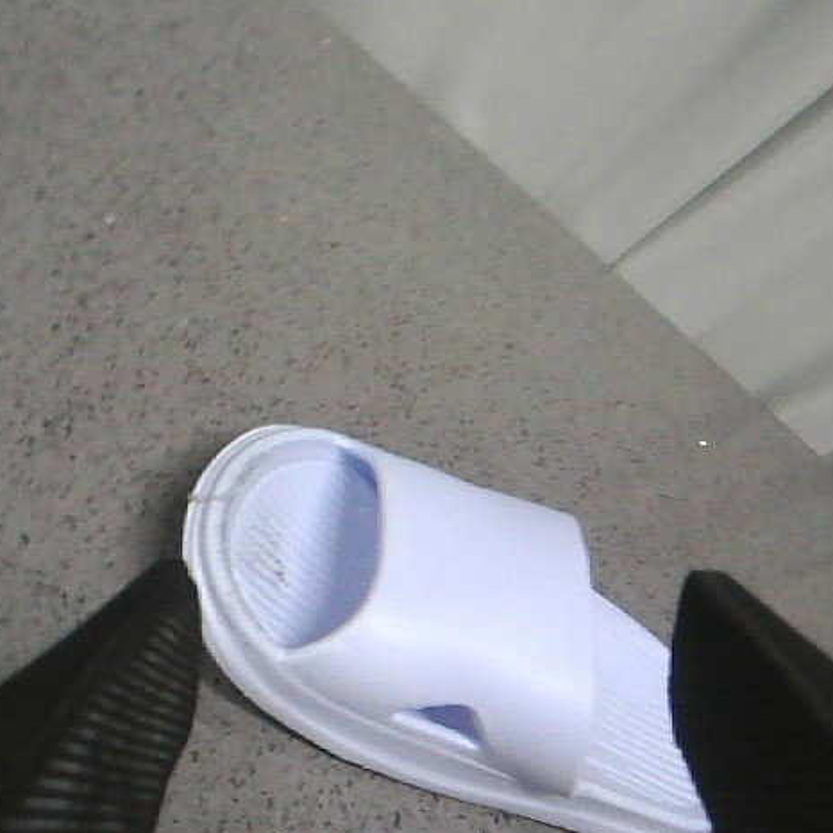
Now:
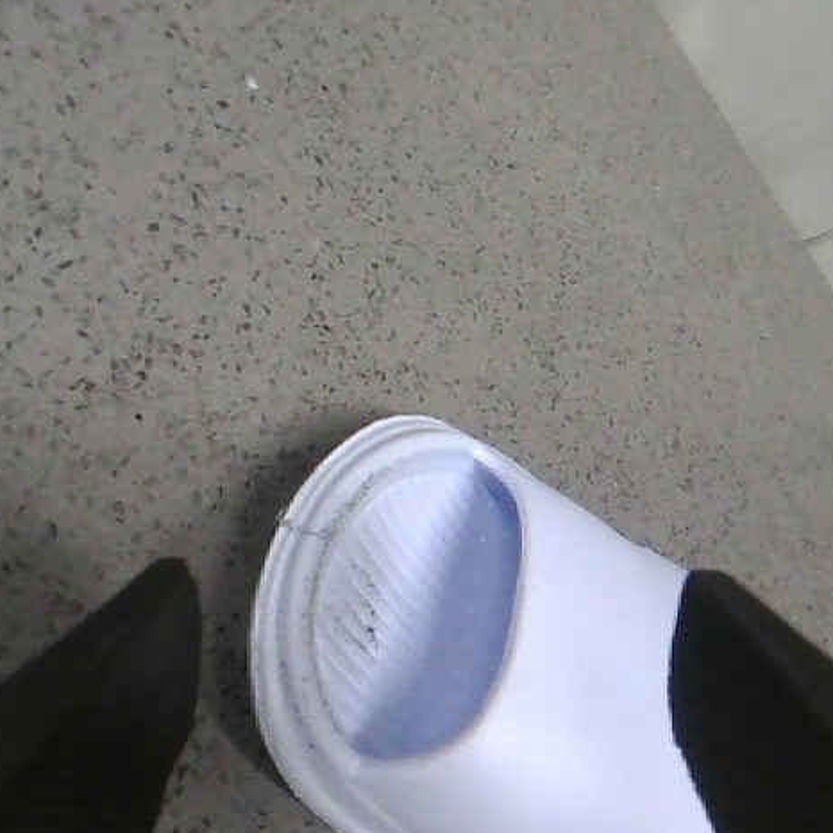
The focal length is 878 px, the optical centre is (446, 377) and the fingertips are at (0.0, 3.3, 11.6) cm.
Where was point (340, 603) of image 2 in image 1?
[249, 553]
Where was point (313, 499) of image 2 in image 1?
[211, 479]
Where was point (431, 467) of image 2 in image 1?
[304, 456]
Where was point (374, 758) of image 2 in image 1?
[293, 647]
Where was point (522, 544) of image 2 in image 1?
[380, 491]
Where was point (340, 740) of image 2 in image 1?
[265, 637]
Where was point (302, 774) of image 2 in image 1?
[240, 665]
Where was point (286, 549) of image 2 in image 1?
[197, 515]
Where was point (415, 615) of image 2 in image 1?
[314, 565]
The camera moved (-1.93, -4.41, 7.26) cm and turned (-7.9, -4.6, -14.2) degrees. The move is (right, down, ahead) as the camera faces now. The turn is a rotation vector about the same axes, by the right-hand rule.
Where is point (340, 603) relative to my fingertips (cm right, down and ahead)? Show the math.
Match in image 1: (249, 553)
Lens distortion: small
With the camera's turn undone = (249, 553) rotated by (7.9, 4.6, 14.2) degrees = (302, 386)
Shift in y = 386 - 603 = -217 px
Pixels from centre = 386 - 377 = 9 px
Depth = (focal length * move down - pixels from centre * move ahead) / shift = (878 * (-4.41) - 9 * 7.26) / (-217) = (-3871.98 - 65.34) / (-217) = -3937.32 / (-217) = 18.1 cm
Right of the camera = (x - centre x) * depth / focal length = (340 - 446) * 18.1 / 878 = -2.2 cm
Down from the camera = (y - centre y) * depth / focal length = (603 - 377) * 18.1 / 878 = 4.7 cm
From the fingertips = (right, down, depth) - fingertips = (-2.2, 4.7, 18.1) - (0.0, 3.3, 11.6) = (-2.2, 1.4, 6.5) cm
Is that point where the fingertips would close? no
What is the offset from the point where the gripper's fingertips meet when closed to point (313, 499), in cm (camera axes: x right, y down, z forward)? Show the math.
Match in image 1: (211, 479)
Lens distortion: small
With the camera's turn undone = (211, 479) rotated by (7.9, 4.6, 14.2) degrees = (282, 307)
Shift in y = 307 - 499 = -192 px
Pixels from centre = 307 - 377 = -70 px
Depth = (focal length * move down - pixels from centre * move ahead) / shift = (878 * (-4.41) - (-70) * 7.26) / (-192) = (-3871.98 - (-508.2)) / (-192) = -3363.78 / (-192) = 17.5 cm
Right of the camera = (x - centre x) * depth / focal length = (313 - 446) * 17.5 / 878 = -2.7 cm
Down from the camera = (y - centre y) * depth / focal length = (499 - 377) * 17.5 / 878 = 2.4 cm
From the fingertips = (right, down, depth) - fingertips = (-2.7, 2.4, 17.5) - (0.0, 3.3, 11.6) = (-2.7, -0.9, 5.9) cm
Is that point where the fingertips would close? no
